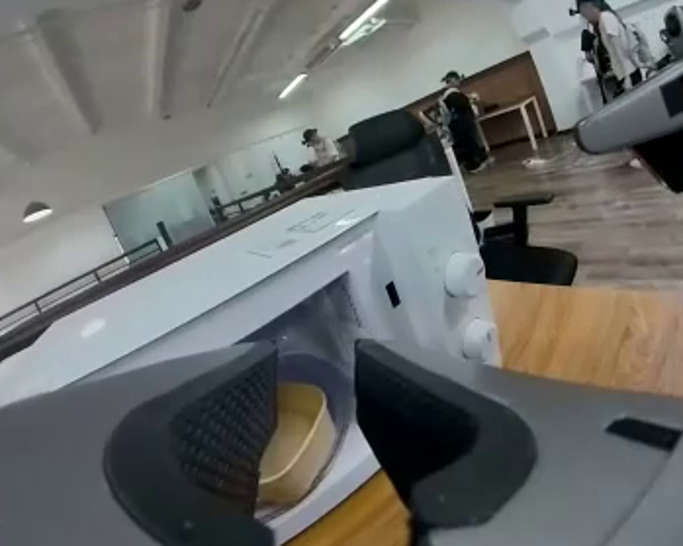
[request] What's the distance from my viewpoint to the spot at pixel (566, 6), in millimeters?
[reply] Around 2213 millimeters
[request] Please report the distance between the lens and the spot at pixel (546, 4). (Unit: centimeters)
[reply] Around 234.8 centimeters
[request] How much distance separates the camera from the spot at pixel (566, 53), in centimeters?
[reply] Around 265.6 centimeters
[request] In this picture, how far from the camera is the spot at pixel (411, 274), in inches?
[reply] Around 9.8 inches
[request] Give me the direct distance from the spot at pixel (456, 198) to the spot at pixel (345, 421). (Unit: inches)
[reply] Around 10.1 inches
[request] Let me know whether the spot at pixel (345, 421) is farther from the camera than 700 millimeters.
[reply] No
